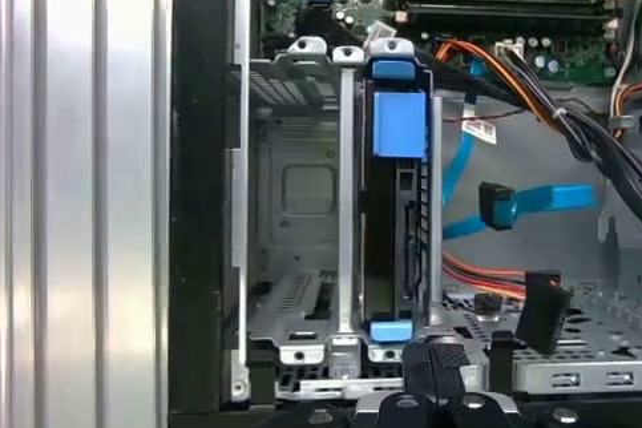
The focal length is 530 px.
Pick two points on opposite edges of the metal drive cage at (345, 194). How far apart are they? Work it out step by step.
Physical span ≈ 13.2 cm
Edges: (344, 382), (346, 47)
Span in pixels = √((346 - 344)² + (382 - 47)²) = 335 px
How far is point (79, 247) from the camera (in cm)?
35.6
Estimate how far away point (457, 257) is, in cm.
37.4
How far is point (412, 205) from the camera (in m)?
0.22
